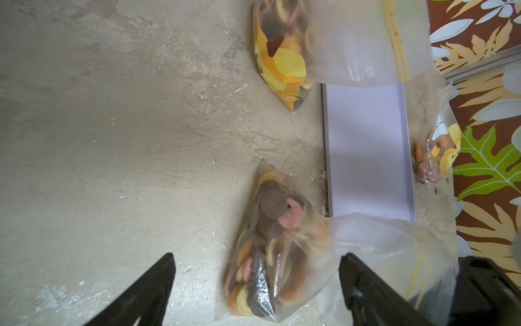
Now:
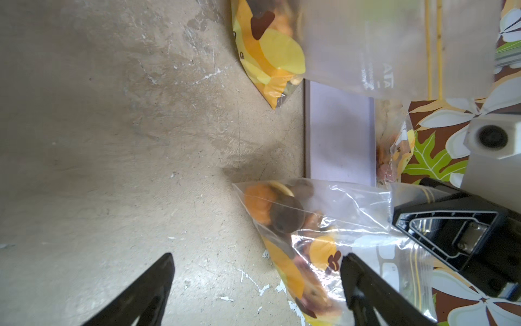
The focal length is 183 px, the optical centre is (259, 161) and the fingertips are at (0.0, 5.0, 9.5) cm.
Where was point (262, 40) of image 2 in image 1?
[275, 57]
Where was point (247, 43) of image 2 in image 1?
[264, 60]
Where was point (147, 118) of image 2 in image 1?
[197, 121]
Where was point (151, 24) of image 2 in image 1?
[200, 59]
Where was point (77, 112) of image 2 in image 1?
[158, 119]
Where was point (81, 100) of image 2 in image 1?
[160, 111]
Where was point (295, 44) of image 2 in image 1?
[299, 55]
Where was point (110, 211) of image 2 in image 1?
[175, 183]
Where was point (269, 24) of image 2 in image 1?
[280, 44]
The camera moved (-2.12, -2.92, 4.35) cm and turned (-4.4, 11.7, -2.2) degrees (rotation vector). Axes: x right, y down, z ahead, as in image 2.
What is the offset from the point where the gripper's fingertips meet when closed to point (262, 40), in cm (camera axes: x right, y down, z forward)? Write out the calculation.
In image 1: (275, 57)
Lens distortion: small
Without the rotation = (275, 57) rotated by (4.4, -11.7, 2.2) degrees = (242, 37)
Disparity in x = 242 - 262 = -20 px
Pixels from centre = 242 - 259 = -17 px
Depth = (focal length * move right - pixels from centre * move ahead) / disparity = (183 * (-2.12) - (-17) * 4.35) / (-20) = (-387.96 - (-73.95)) / (-20) = -314.01 / (-20) = 15.7 cm
Right of the camera ~ 0.3 cm
Down from the camera ~ -9.7 cm
Offset = (right, down, depth) - fingertips = (0.3, -9.7, 15.7) - (0.0, 5.0, 9.5) = (0.3, -14.7, 6.2) cm
Is that point where the fingertips would close? no
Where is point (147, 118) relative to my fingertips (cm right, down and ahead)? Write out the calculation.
In image 1: (197, 121)
Lens distortion: small, but non-square pixels can throw off triangulation
Depth by eye ~ 14.3 cm
Right of the camera ~ -8.8 cm
Down from the camera ~ -3.2 cm
Offset = (right, down, depth) - fingertips = (-8.8, -3.2, 14.3) - (0.0, 5.0, 9.5) = (-8.8, -8.2, 4.8) cm
Is that point where the fingertips would close? no
